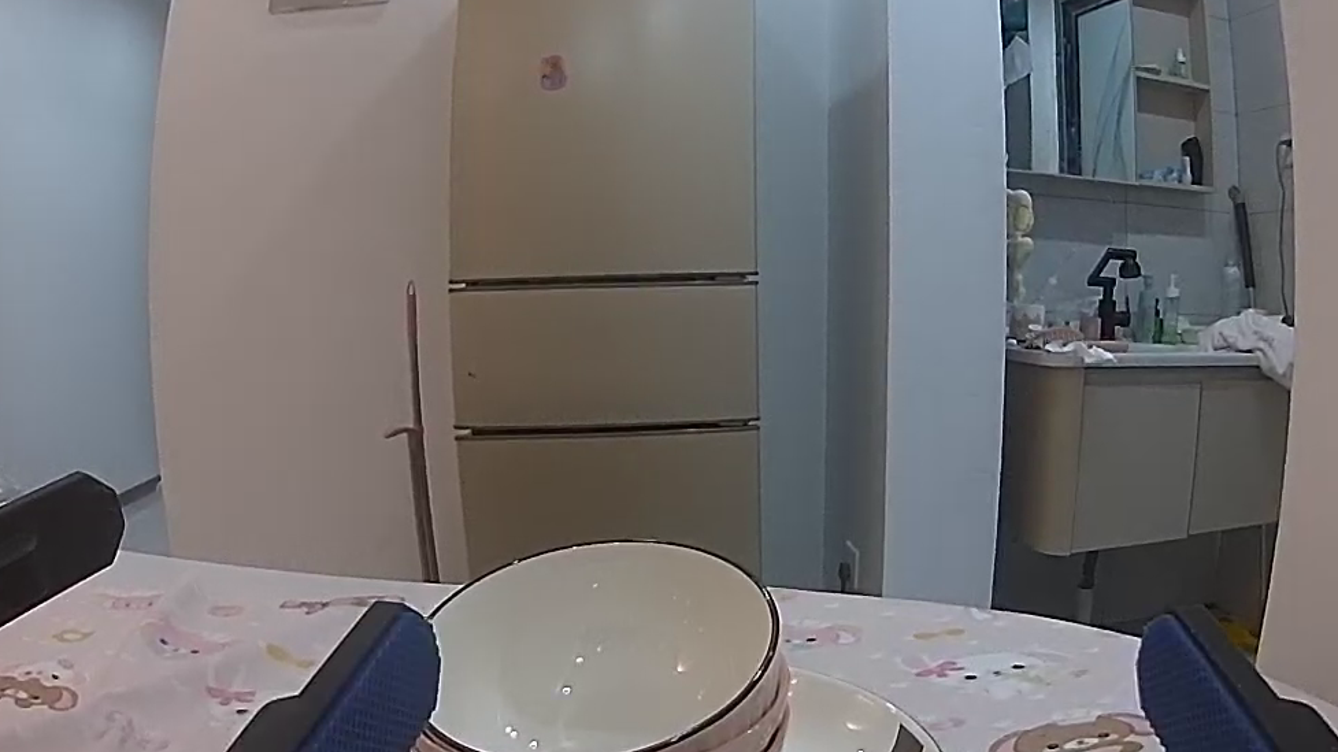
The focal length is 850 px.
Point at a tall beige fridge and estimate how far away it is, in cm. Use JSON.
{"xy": [604, 277], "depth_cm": 135.1}
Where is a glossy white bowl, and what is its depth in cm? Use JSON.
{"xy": [604, 654], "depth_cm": 26.7}
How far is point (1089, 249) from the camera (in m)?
2.045
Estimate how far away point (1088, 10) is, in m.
2.030
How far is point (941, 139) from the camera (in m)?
1.517
